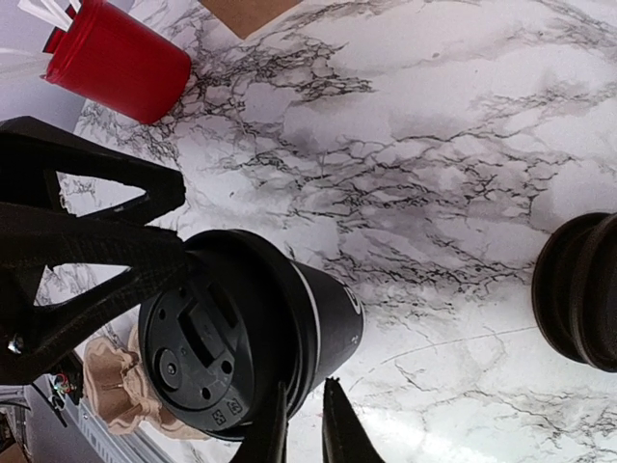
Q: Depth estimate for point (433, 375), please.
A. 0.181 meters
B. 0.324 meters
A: A. 0.181 meters
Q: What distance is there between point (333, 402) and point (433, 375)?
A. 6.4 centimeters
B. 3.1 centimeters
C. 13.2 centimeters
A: C. 13.2 centimeters
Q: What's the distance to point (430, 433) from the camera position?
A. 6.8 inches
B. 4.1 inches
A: A. 6.8 inches
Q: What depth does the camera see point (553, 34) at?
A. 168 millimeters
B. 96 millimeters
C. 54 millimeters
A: A. 168 millimeters
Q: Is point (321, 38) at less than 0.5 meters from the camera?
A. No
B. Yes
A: B. Yes
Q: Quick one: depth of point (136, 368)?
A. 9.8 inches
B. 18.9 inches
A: A. 9.8 inches
